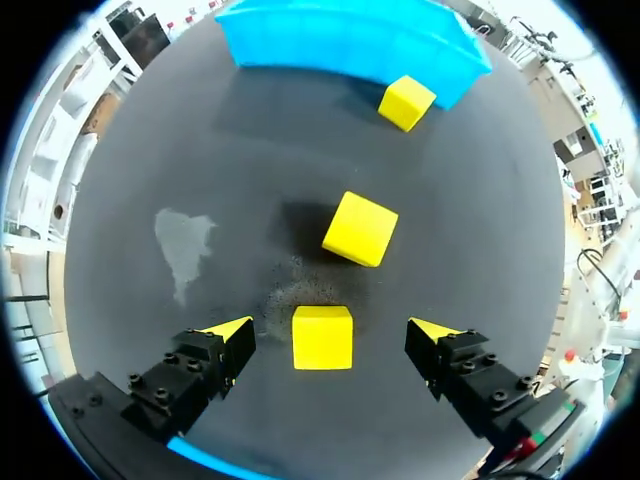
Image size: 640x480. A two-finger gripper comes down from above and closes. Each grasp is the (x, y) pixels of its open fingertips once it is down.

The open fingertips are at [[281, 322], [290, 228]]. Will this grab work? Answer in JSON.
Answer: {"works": false, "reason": "finger_hits_object"}

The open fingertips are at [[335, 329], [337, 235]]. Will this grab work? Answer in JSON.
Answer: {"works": false, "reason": "finger_hits_object"}

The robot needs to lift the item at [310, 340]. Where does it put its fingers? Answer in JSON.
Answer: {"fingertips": [[278, 330], [362, 329]]}

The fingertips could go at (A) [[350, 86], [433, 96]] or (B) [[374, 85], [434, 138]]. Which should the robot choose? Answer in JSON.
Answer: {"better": "B", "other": "slips"}

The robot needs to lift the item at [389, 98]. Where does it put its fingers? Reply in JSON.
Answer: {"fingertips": [[376, 91], [429, 129]]}

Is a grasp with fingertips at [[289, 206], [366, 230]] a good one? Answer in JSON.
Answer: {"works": false, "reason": "finger_hits_object"}

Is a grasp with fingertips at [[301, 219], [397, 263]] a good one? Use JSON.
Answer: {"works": true}

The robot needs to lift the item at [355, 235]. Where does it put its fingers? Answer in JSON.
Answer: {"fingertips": [[313, 216], [392, 253]]}

